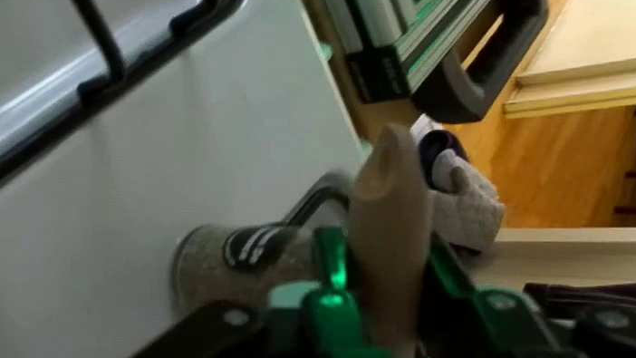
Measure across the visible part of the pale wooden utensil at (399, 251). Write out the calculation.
Real span ≈ 1.7 cm
Endpoints: (350, 247), (428, 254)
Span in the image = √((428 - 350)² + (254 - 247)²) = 78 px
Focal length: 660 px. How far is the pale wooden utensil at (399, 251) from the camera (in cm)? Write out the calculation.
Distance from the camera = focal length × real span / span in the image = 660 × 1.7 / 78 = 14.4 cm
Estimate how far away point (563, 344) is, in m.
0.113
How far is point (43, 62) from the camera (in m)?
0.260
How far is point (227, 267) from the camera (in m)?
0.251
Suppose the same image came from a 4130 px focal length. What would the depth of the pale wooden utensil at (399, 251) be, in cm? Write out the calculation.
Distance from the camera = focal length × real span / span in the image = 4130 × 1.7 / 78 = 90.0 cm
